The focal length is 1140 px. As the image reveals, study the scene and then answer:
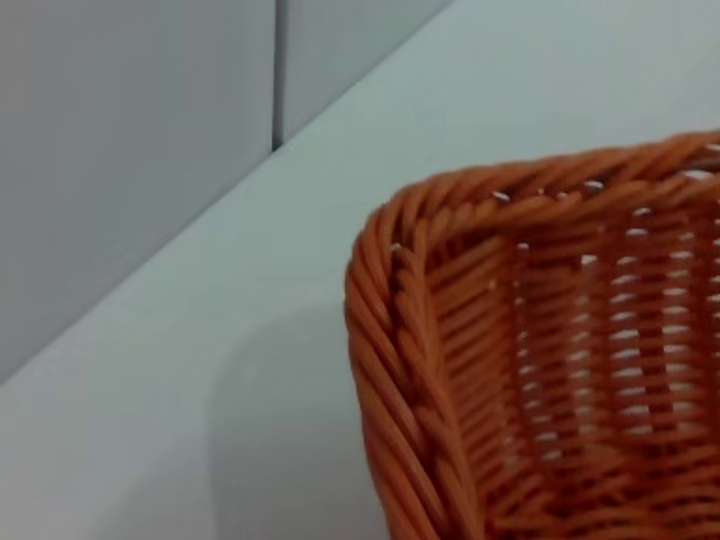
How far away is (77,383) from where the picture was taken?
14.99 inches

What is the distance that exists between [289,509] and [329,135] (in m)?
0.158

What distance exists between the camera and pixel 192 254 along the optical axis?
415 millimetres

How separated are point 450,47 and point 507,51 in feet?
0.078

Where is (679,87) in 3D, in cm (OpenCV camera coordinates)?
(13.2, -7.6, 48.7)

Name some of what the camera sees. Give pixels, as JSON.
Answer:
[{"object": "basket", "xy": [604, 392]}]

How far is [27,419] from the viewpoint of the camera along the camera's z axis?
14.63 inches

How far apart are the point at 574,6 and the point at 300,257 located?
0.609 ft

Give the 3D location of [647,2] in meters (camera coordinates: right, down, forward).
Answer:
(0.127, -0.119, 0.517)

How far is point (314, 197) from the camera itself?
1.431 feet

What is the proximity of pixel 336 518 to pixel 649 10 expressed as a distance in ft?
0.914

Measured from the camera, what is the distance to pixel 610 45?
499 mm

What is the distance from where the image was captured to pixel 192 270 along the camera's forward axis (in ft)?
1.350

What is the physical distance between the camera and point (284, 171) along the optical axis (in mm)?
441

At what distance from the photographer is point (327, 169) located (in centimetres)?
44.5
